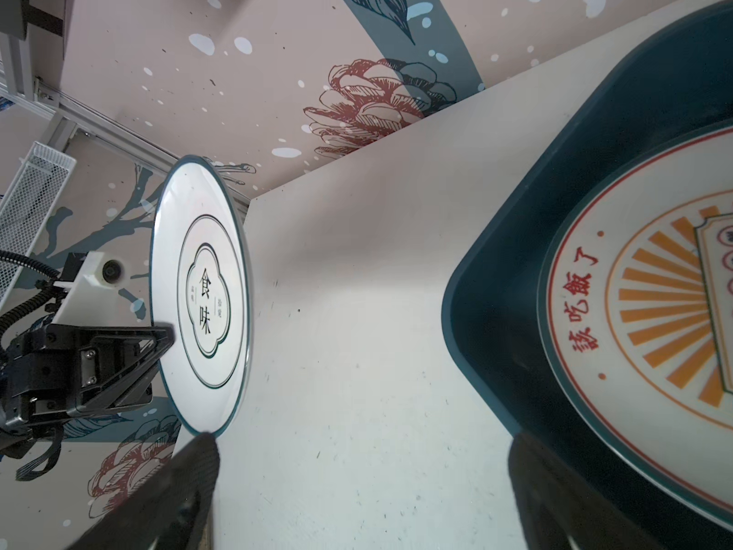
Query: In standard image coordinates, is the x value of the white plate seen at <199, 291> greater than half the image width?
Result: no
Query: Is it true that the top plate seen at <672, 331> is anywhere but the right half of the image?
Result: no
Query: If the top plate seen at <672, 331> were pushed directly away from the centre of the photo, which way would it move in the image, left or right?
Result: right
